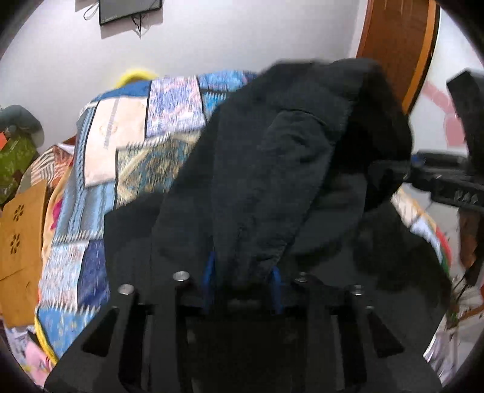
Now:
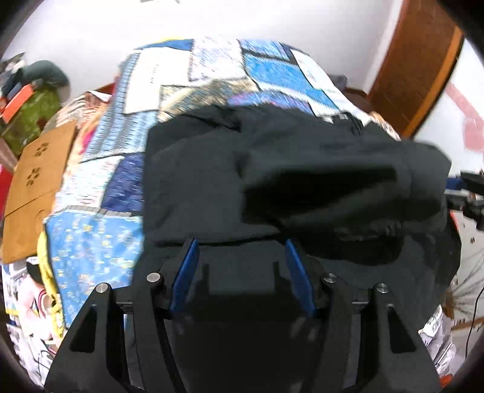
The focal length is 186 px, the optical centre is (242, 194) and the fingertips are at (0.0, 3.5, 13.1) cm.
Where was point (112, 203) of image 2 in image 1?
[87, 301]
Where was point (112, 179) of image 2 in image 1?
[81, 274]
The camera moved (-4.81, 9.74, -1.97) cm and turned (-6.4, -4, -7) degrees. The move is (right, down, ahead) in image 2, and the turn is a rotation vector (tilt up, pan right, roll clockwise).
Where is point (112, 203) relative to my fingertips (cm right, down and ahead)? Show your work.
In image 1: (87, 301)
Lens distortion: too large to triangulate
Depth ≈ 22.1 cm
Right of the camera ≈ -18.8 cm
Down from the camera ≈ 1.3 cm
From the fingertips = (right, down, depth) - fingertips = (-18.8, 1.3, 22.1) - (0.0, 3.5, 13.1) = (-18.8, -2.2, 9.0) cm
Would closing now pinch that exact spot? no
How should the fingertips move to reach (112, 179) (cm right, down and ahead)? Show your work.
In image 1: (81, 274)
Lens distortion: too large to triangulate
Depth ≈ 24.2 cm
Right of the camera ≈ -20.7 cm
Down from the camera ≈ -2.5 cm
From the fingertips = (right, down, depth) - fingertips = (-20.7, -2.5, 24.2) - (0.0, 3.5, 13.1) = (-20.7, -6.0, 11.1) cm
Would closing now pinch that exact spot? no
